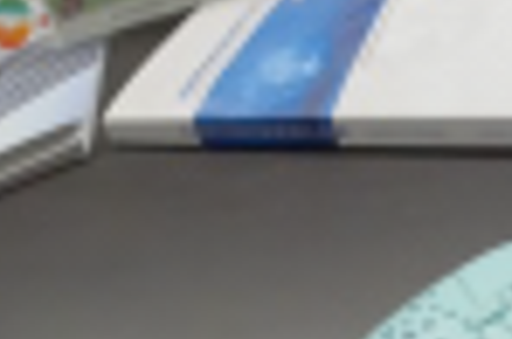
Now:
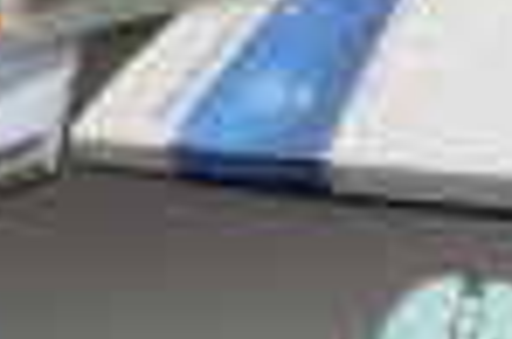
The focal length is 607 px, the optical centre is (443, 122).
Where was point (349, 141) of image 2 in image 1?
[351, 100]
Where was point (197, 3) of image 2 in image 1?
out of view
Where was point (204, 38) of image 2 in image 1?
[220, 26]
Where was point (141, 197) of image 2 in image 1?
[171, 167]
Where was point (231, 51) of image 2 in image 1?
[246, 36]
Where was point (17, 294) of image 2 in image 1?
[60, 258]
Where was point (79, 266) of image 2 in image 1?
[117, 229]
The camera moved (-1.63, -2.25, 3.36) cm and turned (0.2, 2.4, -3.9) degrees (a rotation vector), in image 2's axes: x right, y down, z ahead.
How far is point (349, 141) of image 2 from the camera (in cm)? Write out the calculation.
In image 1: (351, 100)
Lens distortion: small
Corrected for the turn = (351, 100) rotated by (-0.2, -2.4, 3.9) degrees = (326, 95)
Parallax in y = 95 − 141 = -46 px
Pixels from centre = 95 − 122 = -27 px
Depth = (focal length × move down − pixels from centre × move ahead) / parallax = (607 × (-2.25) − (-27) × 3.36) / (-46) = (-1365.75 − (-90.72)) / (-46) = -1275.03 / (-46) = 27.7 cm
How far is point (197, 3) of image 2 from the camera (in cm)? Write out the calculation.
In image 1: out of view, so can't triangulate
Depth by eye ≈ 40.0 cm
